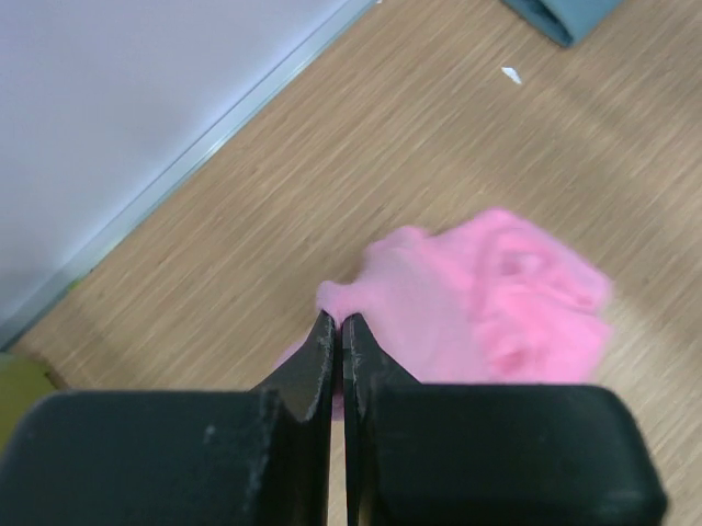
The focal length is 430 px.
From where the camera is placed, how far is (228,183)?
513mm

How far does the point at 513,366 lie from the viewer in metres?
0.419

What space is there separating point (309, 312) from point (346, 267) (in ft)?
0.210

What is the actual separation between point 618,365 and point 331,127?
0.409m

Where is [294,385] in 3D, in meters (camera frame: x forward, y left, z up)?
(0.084, 0.011, -0.023)

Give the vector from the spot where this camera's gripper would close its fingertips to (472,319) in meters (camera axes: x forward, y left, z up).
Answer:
(0.284, -0.124, -0.036)

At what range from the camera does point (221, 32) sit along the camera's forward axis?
0.437 m

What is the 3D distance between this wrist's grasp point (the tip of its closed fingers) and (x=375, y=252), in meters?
0.328

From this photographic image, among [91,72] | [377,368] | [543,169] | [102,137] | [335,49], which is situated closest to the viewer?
[377,368]

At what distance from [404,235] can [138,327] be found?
1.051 ft

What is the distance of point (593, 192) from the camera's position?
18.68 inches

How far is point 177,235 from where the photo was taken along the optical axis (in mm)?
508

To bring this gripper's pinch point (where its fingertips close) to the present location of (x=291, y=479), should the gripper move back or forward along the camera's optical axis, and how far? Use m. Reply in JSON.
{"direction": "back", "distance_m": 0.105}

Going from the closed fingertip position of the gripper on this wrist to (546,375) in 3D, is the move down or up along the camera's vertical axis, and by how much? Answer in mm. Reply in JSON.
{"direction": "down", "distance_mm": 89}

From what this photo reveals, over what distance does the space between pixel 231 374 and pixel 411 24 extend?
469 mm

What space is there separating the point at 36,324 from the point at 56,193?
17.7cm

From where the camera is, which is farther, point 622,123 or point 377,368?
point 622,123

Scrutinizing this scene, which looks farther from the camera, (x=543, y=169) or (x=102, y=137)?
(x=543, y=169)

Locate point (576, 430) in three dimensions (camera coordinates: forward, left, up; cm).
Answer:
(3.2, -1.7, -1.2)

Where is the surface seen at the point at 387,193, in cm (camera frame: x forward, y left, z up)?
(49.4, -4.1, 8.2)

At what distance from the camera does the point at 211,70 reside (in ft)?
1.529

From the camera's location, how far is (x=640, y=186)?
471mm

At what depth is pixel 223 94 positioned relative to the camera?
50.7 centimetres

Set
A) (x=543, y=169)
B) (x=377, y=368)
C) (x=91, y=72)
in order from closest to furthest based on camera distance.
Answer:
(x=377, y=368) < (x=91, y=72) < (x=543, y=169)

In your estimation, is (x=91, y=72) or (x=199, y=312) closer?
(x=91, y=72)

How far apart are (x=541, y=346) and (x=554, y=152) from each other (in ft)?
0.728

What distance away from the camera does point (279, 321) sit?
18.89 inches
